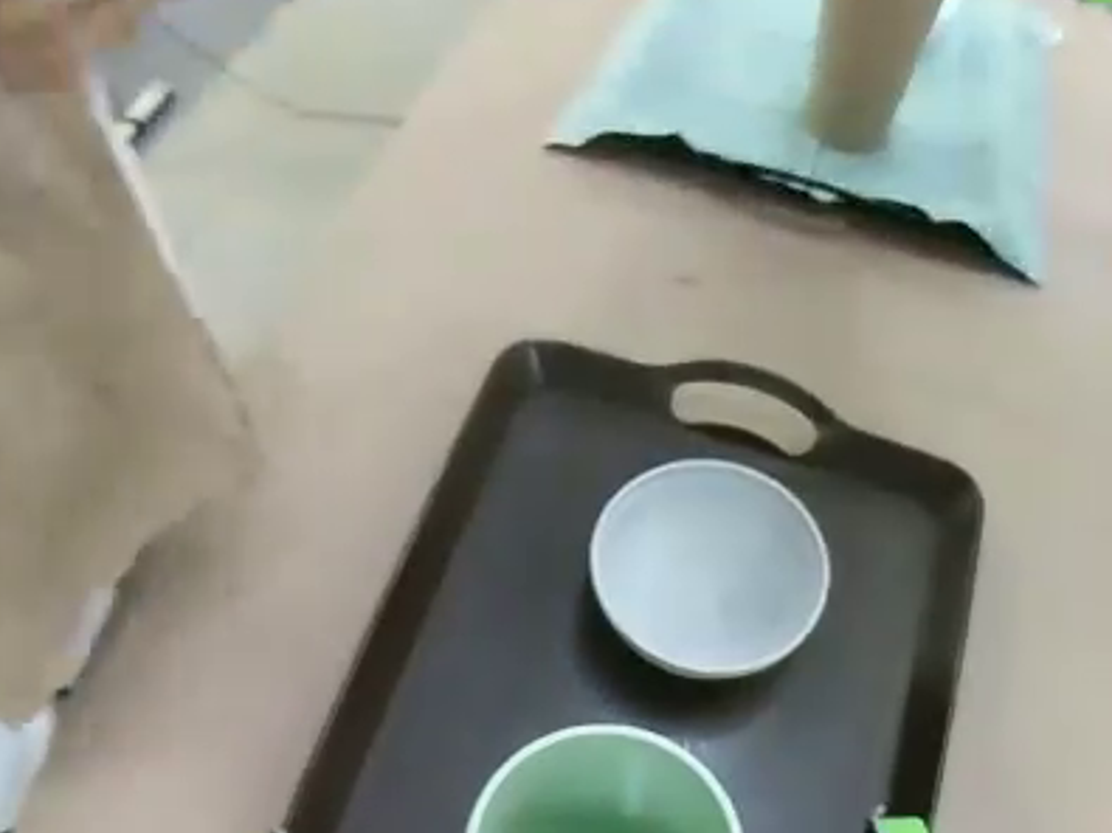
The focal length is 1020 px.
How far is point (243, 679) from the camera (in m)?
0.491
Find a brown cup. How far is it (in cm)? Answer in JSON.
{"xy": [882, 29], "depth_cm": 59.6}
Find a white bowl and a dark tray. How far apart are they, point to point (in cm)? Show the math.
White bowl: at (710, 564), depth ≈ 52.5 cm
Dark tray: at (451, 682), depth ≈ 50.0 cm
Difference in the image plane ≈ 14.3 cm
Depth difference = 52.5 - 50.0 = 2.5 cm
Total distance = √(difference in the image plane² + depth difference²) = √(14.3² + 2.5²) = 14.5 cm
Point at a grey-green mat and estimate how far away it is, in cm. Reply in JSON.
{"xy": [761, 37], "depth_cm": 77.1}
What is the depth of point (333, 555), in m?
0.529
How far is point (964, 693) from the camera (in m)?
0.528
